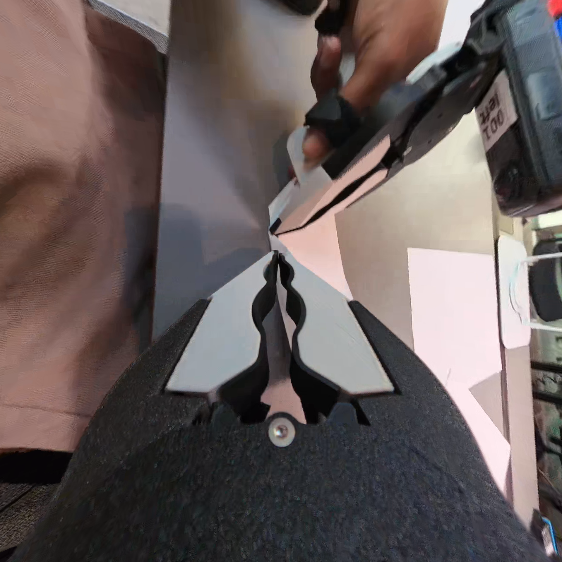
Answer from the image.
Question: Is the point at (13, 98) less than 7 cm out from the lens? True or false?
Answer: False

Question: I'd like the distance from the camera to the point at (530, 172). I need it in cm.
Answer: 12.5 cm

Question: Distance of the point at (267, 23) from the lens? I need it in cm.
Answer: 21.2 cm

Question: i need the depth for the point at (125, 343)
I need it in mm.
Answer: 172 mm

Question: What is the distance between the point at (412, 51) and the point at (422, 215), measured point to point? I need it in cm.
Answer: 23.3 cm

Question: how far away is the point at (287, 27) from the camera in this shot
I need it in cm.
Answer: 22.3 cm

